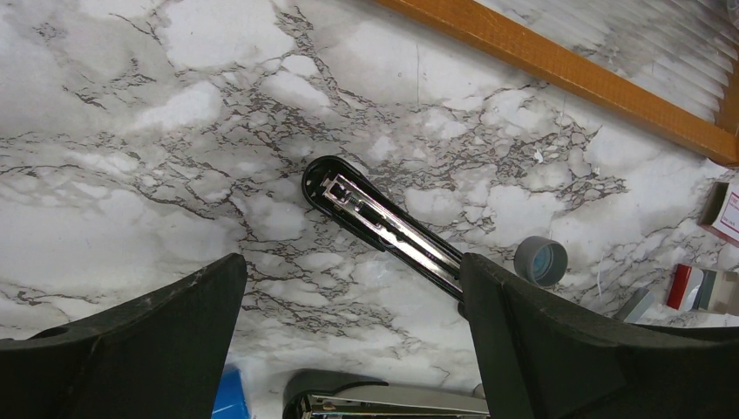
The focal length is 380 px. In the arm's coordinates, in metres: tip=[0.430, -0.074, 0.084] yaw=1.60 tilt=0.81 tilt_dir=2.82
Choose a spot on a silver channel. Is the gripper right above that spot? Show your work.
Silver channel: at (357, 198)
Going straight down, the gripper lands at: (318, 234)
Offset right in the picture ≈ 0.019 m
Offset up in the picture ≈ 0.020 m
Picture right, in the arm's axes = (cos(yaw), sin(yaw)) = (cos(1.60), sin(1.60)) = (-0.029, 1.000)
Picture up, in the arm's axes = (-sin(yaw), cos(yaw)) = (-1.000, -0.029)
Move = offset right * picture right + offset up * picture up = 0.019 * (-0.029, 1.000) + 0.020 * (-1.000, -0.029) = (-0.021, 0.018) m
New position = tip + move = (0.430, -0.074) + (-0.021, 0.018) = (0.409, -0.056) m
Distance to move = sqrt((-0.021)^2 + 0.018^2) = 0.028 m
Lined up (within 0.02 m)? 0.028 >= 0.02, so no
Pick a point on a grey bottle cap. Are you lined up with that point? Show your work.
Grey bottle cap: at (539, 259)
Going straight down, the gripper lands at: (318, 234)
Offset right in the picture ≈ 0.146 m
Offset up in the picture ≈ -0.024 m
Picture right, in the arm's axes = (cos(yaw), sin(yaw)) = (cos(1.60), sin(1.60)) = (-0.029, 1.000)
Picture up, in the arm's axes = (-sin(yaw), cos(yaw)) = (-1.000, -0.029)
Move = offset right * picture right + offset up * picture up = 0.146 * (-0.029, 1.000) + (-0.024) * (-1.000, -0.029) = (0.020, 0.147) m
New position = tip + move = (0.430, -0.074) + (0.020, 0.147) = (0.450, 0.073) m
Distance to move = sqrt(0.020^2 + 0.147^2) = 0.148 m
Lined up (within 0.02 m)? 0.148 >= 0.02, so no
